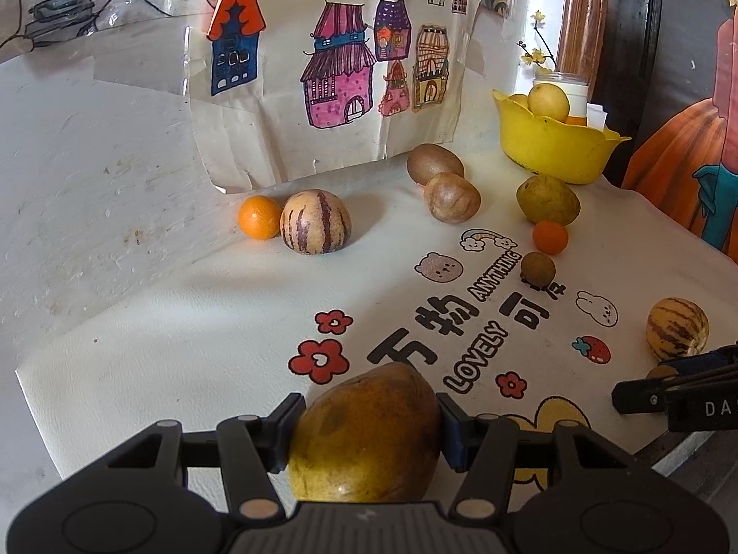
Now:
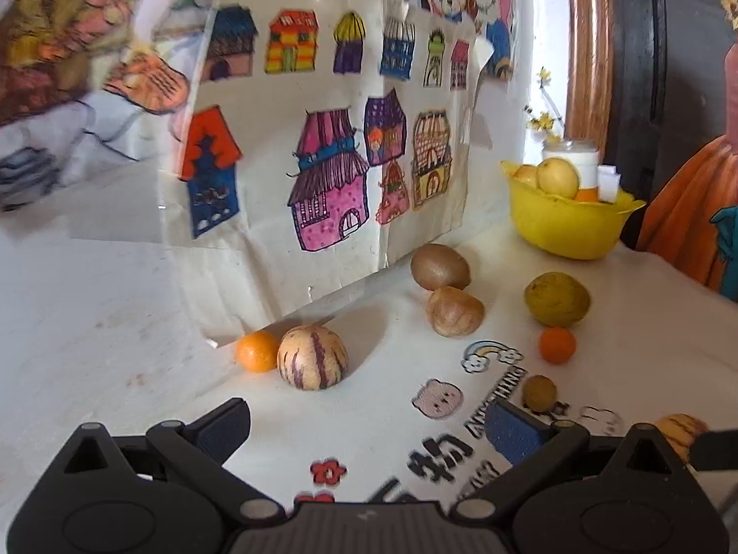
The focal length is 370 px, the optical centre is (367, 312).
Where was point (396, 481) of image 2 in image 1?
[405, 331]
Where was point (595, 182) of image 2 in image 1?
[584, 113]
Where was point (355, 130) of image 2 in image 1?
[366, 26]
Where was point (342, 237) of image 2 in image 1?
[346, 120]
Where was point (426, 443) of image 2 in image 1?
[431, 300]
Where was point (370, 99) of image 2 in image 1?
[382, 1]
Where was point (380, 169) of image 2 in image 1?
[386, 64]
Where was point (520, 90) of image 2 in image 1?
[515, 29]
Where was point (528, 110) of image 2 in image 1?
[522, 45]
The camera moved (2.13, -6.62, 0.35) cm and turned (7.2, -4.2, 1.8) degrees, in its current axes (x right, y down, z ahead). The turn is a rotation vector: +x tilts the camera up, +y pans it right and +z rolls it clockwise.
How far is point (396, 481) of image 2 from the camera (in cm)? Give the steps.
In image 1: (405, 331)
Lens distortion: too large to triangulate
Estimated depth ≈ 21.0 cm
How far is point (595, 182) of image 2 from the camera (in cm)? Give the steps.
In image 1: (584, 113)
Lens distortion: too large to triangulate
Estimated depth ≈ 40.9 cm
